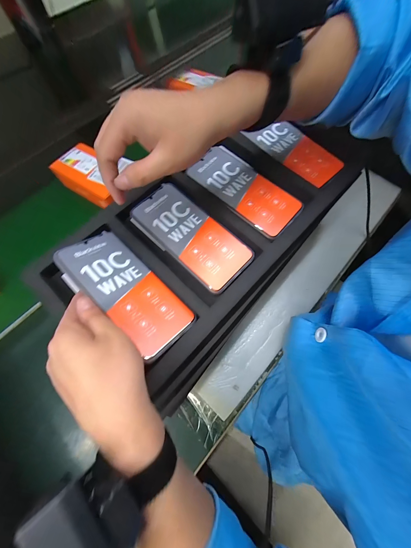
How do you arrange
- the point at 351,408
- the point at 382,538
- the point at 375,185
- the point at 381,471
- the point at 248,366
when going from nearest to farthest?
the point at 382,538, the point at 381,471, the point at 351,408, the point at 248,366, the point at 375,185

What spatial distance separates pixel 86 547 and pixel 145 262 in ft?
0.755

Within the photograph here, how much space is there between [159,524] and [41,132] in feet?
6.961

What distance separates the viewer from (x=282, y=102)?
0.202 metres

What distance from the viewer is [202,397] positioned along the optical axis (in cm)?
35.3

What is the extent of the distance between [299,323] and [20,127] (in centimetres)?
210.8

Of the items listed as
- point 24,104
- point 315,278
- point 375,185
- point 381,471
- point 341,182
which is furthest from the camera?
point 24,104

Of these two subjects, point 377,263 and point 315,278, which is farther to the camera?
point 315,278

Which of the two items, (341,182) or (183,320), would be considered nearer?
(183,320)

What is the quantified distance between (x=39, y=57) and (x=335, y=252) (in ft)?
5.363

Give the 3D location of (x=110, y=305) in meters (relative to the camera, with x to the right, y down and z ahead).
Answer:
(-0.104, 0.034, 0.237)

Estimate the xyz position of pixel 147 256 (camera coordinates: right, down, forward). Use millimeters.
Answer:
(-75, -22, 279)

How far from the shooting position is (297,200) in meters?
0.312

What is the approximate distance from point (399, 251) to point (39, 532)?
32.5cm

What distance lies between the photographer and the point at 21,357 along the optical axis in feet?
1.229

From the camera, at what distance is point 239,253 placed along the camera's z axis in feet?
0.939

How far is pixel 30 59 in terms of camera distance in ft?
3.843

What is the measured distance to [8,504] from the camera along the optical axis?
10.75 inches

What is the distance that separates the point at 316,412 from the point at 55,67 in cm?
172.0

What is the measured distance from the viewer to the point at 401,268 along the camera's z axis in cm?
20.9

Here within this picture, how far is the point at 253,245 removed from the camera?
285mm

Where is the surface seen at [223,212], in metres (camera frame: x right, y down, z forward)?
(0.026, -0.087, 0.305)

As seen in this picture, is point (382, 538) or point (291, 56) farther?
point (291, 56)
